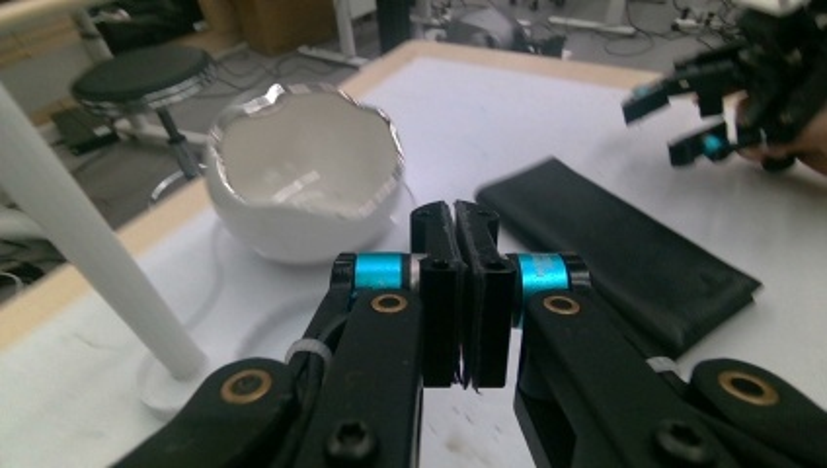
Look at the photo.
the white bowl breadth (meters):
0.120
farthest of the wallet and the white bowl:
white bowl
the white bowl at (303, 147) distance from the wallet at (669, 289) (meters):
0.278
